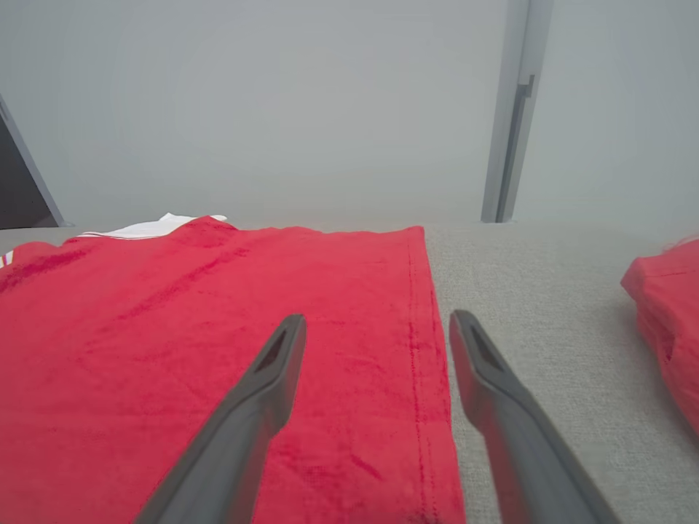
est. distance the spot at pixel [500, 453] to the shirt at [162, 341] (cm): 25
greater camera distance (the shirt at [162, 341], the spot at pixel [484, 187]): spot at pixel [484, 187]
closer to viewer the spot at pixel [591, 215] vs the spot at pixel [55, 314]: spot at pixel [55, 314]
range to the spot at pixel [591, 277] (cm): 31
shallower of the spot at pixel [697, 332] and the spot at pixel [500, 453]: spot at pixel [500, 453]
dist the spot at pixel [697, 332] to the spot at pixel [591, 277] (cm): 14
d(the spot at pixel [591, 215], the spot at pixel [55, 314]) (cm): 83
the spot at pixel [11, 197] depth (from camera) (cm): 151
